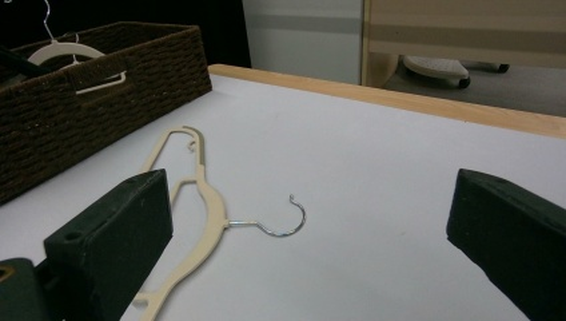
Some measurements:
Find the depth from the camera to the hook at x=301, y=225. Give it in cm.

28 cm

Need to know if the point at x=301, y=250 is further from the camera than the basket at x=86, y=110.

no

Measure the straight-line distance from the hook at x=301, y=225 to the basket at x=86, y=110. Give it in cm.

34 cm

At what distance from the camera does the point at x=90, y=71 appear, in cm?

39 cm

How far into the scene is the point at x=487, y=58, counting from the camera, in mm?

1194 mm

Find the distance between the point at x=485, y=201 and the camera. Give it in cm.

8 cm

